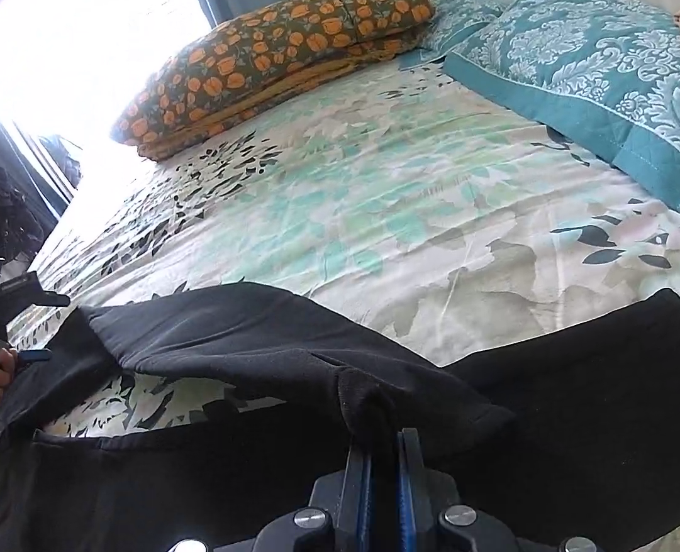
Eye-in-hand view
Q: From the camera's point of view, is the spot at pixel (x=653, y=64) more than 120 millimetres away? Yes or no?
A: Yes
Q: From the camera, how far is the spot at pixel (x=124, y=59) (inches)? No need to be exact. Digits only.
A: 87
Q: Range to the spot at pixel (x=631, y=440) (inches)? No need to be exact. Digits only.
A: 6
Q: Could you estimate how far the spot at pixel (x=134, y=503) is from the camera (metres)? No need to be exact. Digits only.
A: 0.24
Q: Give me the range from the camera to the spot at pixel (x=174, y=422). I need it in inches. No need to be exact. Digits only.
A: 11
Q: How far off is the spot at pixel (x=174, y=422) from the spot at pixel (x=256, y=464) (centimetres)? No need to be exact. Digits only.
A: 11
